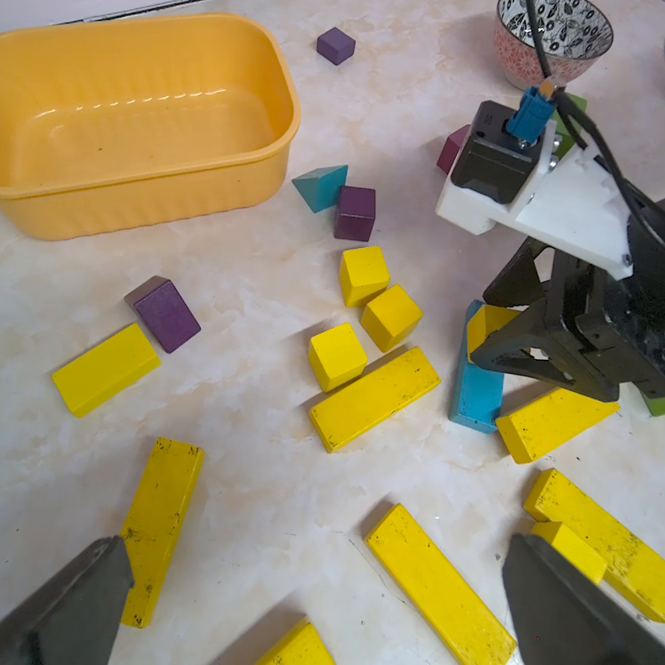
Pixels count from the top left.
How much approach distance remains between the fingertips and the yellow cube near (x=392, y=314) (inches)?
7.9 in
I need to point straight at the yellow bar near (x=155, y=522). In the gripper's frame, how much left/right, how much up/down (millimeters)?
91 mm to the left; 112 mm down
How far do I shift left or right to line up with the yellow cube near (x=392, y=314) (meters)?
0.056 m to the right
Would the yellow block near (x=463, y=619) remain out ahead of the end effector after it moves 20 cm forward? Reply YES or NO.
NO
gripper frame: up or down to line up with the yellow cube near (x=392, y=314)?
down
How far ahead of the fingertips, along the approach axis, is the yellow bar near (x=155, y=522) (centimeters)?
10.2 cm
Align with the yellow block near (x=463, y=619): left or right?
right
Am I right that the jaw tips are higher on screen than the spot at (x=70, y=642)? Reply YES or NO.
YES
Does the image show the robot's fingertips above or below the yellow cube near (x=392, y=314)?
below
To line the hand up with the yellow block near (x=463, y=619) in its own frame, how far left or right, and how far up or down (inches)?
3.3 in to the right; 5.9 in down
